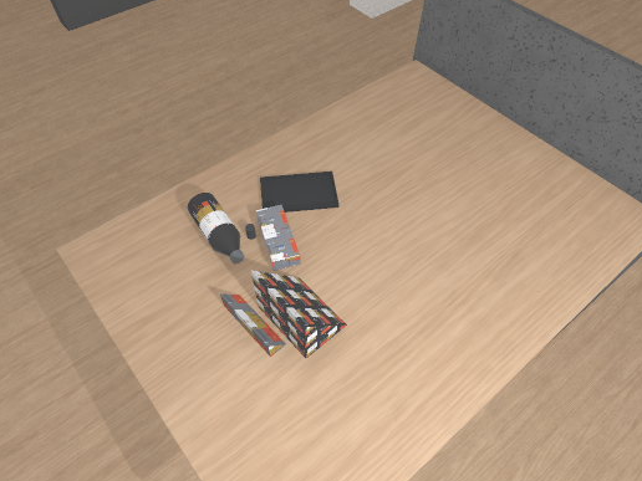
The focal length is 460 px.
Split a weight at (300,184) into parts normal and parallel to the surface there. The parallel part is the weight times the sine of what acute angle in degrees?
0 degrees

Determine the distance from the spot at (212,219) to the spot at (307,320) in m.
0.344 metres

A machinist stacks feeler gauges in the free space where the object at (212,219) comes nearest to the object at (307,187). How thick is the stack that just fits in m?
0.084 metres

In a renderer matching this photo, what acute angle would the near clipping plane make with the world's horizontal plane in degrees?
37 degrees

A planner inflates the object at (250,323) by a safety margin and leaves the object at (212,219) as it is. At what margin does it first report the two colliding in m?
0.068 metres

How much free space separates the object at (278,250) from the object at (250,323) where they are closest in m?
0.091 metres

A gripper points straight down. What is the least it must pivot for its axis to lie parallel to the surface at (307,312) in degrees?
38 degrees

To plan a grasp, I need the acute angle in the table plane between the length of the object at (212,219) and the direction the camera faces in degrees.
35 degrees

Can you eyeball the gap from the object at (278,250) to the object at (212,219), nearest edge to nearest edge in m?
0.049 metres

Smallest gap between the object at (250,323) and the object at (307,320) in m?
0.009 metres

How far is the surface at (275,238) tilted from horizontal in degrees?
0 degrees

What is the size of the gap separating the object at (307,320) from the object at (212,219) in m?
0.103 metres

